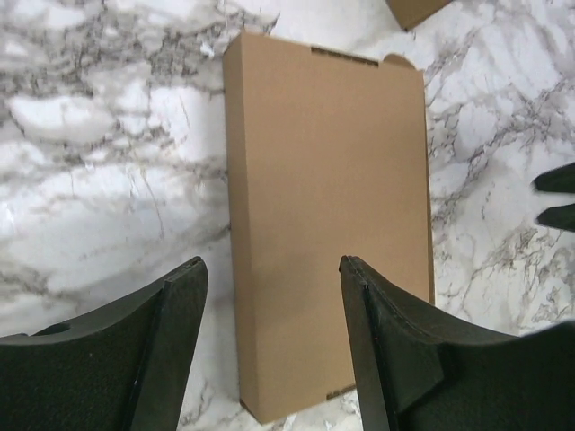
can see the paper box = true
